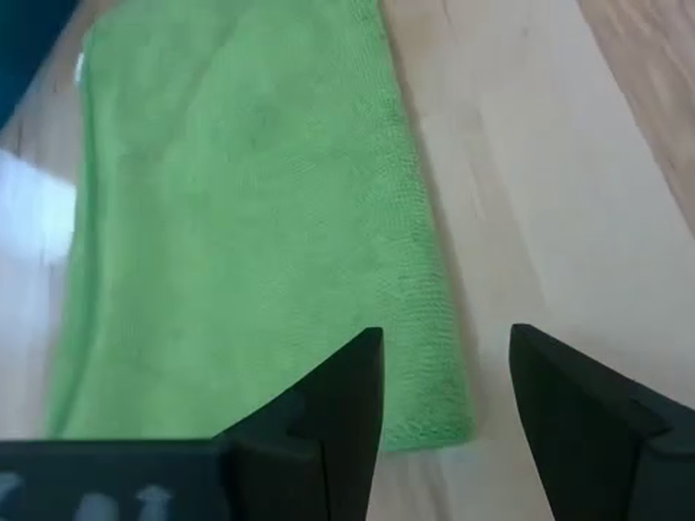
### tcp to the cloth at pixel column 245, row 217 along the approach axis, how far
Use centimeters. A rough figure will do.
10

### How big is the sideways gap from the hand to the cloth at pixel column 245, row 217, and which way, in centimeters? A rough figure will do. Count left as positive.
+8

